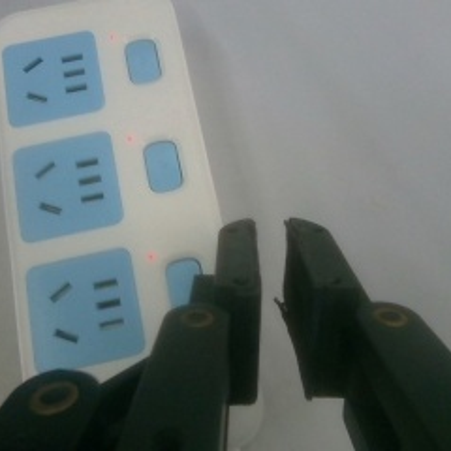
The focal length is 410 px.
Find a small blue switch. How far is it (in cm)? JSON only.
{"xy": [160, 156], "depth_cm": 14.1}
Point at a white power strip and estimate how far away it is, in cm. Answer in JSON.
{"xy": [113, 217], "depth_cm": 13.6}
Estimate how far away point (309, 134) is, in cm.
17.5
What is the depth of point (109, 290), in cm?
13.0
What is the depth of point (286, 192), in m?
0.169
